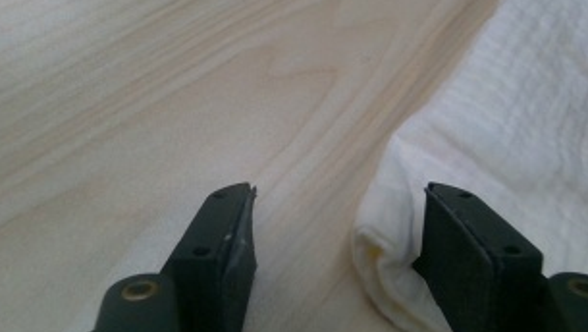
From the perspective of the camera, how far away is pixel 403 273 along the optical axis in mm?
96

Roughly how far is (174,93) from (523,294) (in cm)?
10.8

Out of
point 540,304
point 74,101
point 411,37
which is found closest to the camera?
point 540,304

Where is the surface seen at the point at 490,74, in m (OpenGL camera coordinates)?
(0.074, 0.034, -0.158)

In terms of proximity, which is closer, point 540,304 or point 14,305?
point 540,304

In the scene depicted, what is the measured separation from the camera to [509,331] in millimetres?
70

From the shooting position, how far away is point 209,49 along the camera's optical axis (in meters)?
0.143

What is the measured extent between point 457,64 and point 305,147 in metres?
0.076

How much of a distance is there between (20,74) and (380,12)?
0.424 ft

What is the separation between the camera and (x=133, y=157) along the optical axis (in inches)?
4.68

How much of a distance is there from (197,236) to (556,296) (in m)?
0.060

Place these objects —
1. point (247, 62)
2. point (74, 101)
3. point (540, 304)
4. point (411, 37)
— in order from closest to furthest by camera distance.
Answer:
point (540, 304), point (74, 101), point (247, 62), point (411, 37)

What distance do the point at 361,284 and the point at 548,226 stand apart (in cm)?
6.5

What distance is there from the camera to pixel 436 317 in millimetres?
104

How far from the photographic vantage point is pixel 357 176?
0.132m

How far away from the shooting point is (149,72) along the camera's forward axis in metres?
0.134

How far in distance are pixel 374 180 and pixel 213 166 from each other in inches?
1.84

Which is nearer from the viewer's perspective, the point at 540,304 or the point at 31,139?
the point at 540,304

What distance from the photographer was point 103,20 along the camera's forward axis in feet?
0.458

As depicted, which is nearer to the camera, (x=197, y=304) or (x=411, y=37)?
(x=197, y=304)

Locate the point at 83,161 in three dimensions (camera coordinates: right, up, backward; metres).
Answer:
(-0.057, 0.001, -0.115)

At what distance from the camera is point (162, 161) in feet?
0.395

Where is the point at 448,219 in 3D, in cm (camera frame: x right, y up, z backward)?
(3.1, -1.1, -8.4)
